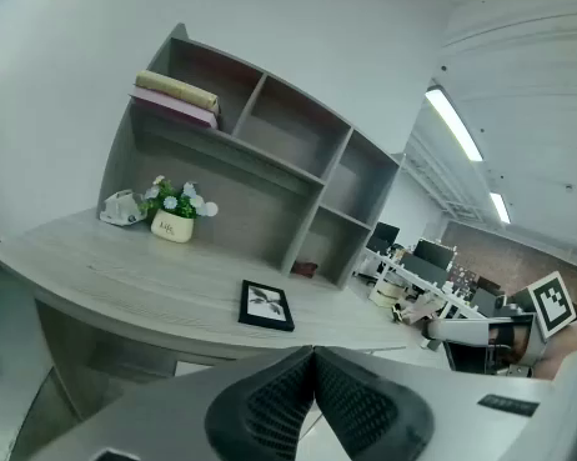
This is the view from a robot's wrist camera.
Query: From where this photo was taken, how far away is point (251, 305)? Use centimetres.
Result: 38.3 cm
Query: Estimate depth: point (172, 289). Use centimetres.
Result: 34.4 cm
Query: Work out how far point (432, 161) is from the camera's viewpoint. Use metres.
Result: 2.993 m
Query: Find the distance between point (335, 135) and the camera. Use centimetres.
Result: 65.9 cm
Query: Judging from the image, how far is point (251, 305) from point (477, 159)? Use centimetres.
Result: 299.5 cm
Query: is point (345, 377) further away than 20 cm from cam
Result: No
